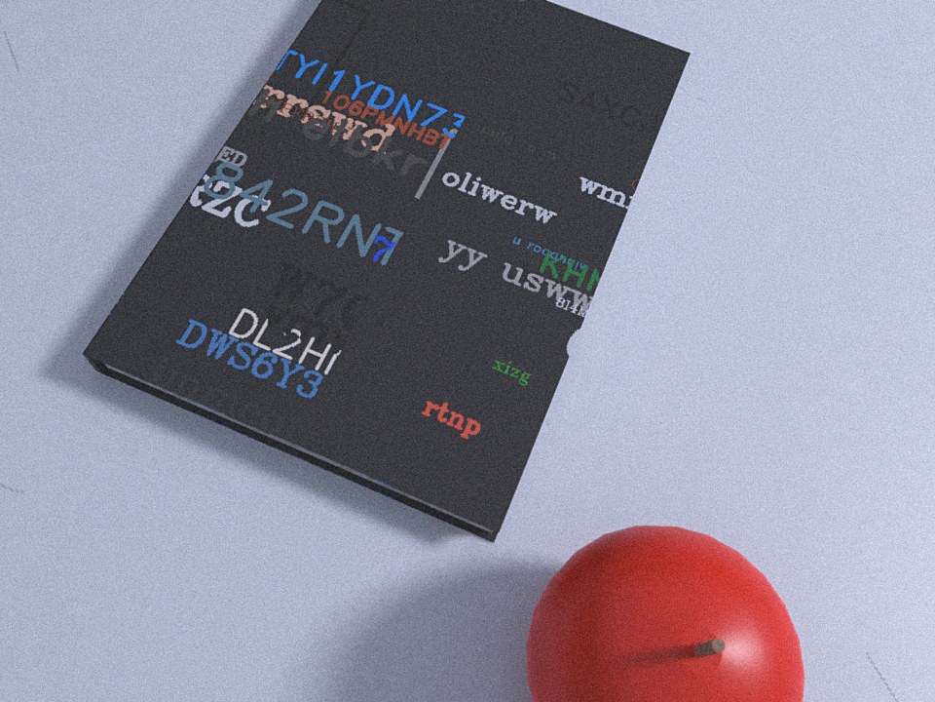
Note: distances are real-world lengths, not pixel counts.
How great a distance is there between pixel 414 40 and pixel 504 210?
0.070m

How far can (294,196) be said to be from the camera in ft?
0.822

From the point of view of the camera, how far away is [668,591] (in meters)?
0.172

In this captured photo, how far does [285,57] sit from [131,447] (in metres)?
0.131

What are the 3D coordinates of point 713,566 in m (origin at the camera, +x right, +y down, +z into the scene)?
(0.051, 0.045, 0.177)

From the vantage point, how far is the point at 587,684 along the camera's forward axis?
0.169 m

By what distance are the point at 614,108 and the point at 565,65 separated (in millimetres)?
22

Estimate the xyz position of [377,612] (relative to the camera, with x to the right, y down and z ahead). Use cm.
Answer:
(-2.3, 6.7, 21.7)

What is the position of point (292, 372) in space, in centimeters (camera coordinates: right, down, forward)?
(-4.7, 0.6, 22.8)

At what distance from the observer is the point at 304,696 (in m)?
0.208

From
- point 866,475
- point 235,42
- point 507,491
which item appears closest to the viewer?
point 507,491

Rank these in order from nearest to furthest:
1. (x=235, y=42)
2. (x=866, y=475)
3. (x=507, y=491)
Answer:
1. (x=507, y=491)
2. (x=866, y=475)
3. (x=235, y=42)

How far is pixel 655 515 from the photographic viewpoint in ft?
0.764

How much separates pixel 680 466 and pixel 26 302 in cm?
19.2

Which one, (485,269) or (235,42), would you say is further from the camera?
(235,42)

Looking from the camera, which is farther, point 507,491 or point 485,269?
point 485,269

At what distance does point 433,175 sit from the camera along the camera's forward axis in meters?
0.257

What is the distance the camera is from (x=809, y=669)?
0.720 feet

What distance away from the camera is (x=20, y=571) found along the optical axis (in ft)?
0.704

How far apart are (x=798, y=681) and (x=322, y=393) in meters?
0.131

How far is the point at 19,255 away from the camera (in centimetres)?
25.0

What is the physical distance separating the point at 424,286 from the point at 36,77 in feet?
0.493
